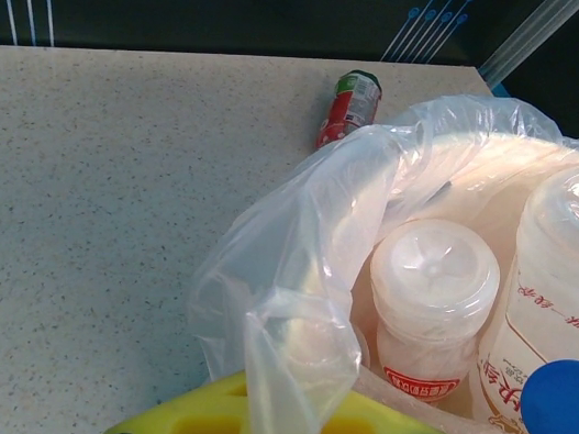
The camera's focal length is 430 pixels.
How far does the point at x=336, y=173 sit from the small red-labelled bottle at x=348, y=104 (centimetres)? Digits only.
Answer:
45.1
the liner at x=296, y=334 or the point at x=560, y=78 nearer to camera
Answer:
liner at x=296, y=334
